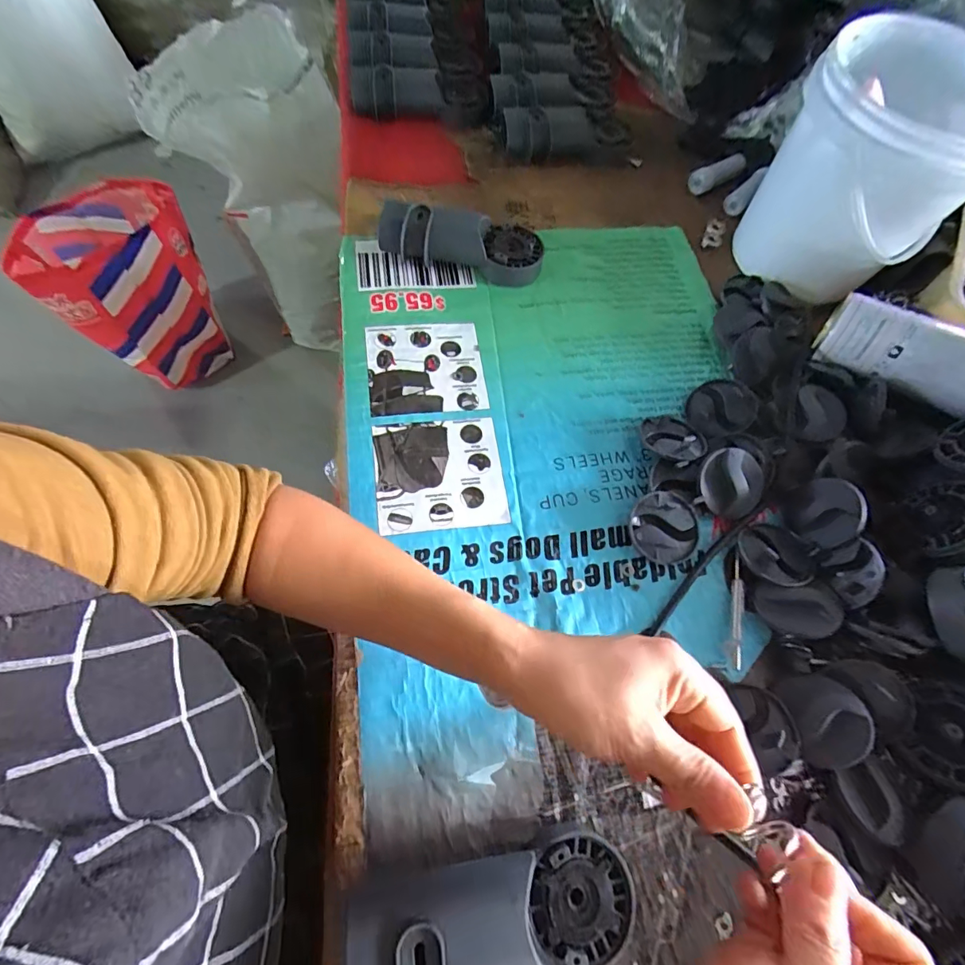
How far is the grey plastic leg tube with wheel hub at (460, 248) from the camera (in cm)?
47.1
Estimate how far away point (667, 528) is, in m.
0.36
